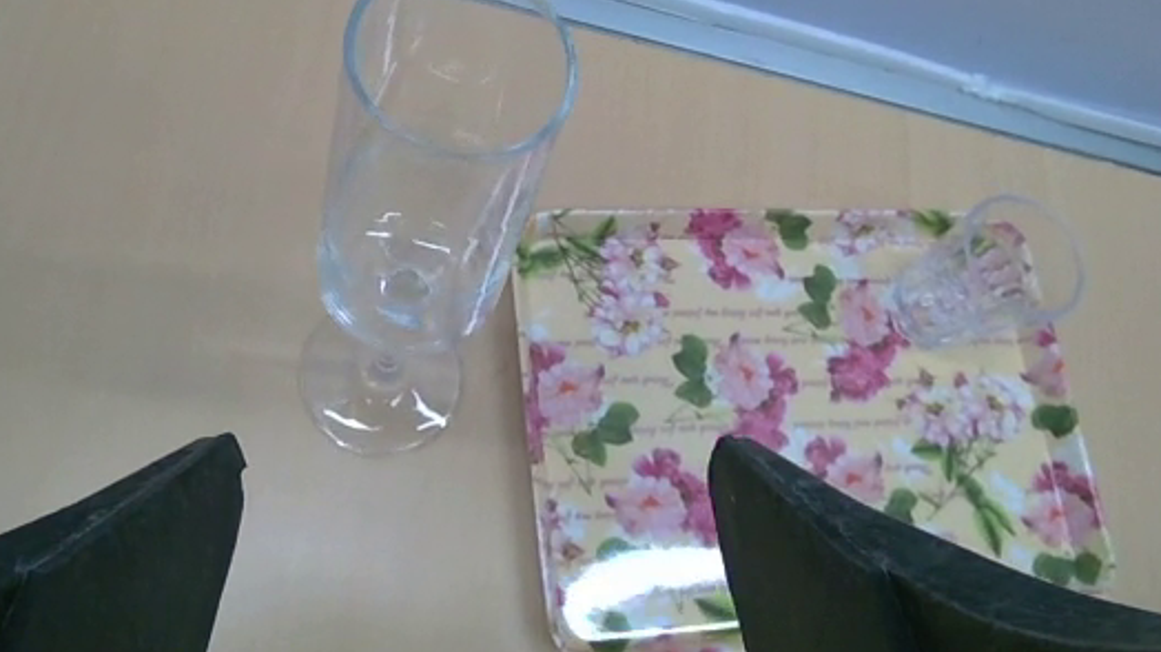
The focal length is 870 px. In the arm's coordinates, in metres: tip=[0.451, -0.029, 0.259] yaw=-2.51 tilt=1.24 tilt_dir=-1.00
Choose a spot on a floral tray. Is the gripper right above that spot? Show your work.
Floral tray: pixel (696, 324)
Going straight down, the gripper lands at: (386, 583)
Offset right in the picture ≈ 0.148 m
Offset up in the picture ≈ 0.127 m
Picture right, in the arm's axes = (cos(yaw), sin(yaw)) = (cos(-2.51), sin(-2.51)) = (-0.807, -0.590)
Picture up, in the arm's axes = (-sin(yaw), cos(yaw)) = (0.590, -0.807)
Move = offset right × picture right + offset up × picture up = 0.148 × (-0.807, -0.590) + 0.127 × (0.590, -0.807) = (-0.045, -0.190) m
New position = tip + move = (0.451, -0.029) + (-0.045, -0.190) = (0.406, -0.219) m
Distance to move = √((-0.045)² + (-0.190)²) = 0.195 m
Lined up (within 0.02 m)? 0.195 ≥ 0.02, so no
